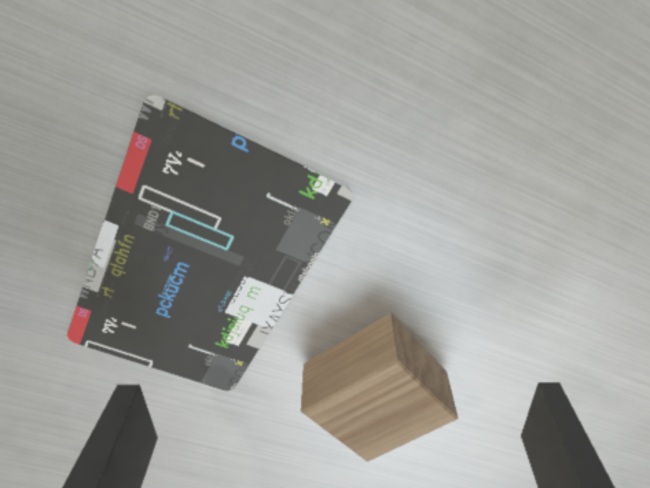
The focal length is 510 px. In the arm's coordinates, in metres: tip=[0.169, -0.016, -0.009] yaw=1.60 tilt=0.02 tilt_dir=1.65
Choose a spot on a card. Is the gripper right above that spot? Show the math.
Card: pixel (201, 248)
Where the gripper would land: (340, 399)
Error right in the image ≈ -0.037 m
Error up in the image ≈ 0.040 m
Image right, in the arm's axes = (cos(yaw), sin(yaw)) = (cos(1.60), sin(1.60)) = (-0.029, 1.000)
Image up, in the arm's axes = (-sin(yaw), cos(yaw)) = (-1.000, -0.029)
Move = error right × image right + error up × image up = -0.037 × (-0.029, 1.000) + 0.040 × (-1.000, -0.029) = (-0.039, -0.038) m
New position = tip + move = (0.169, -0.016) + (-0.039, -0.038) = (0.130, -0.054) m
Length of the move = √((-0.039)² + (-0.038)²) = 0.054 m
Lined up (within 0.02 m)? 0.054 ≥ 0.02, so no
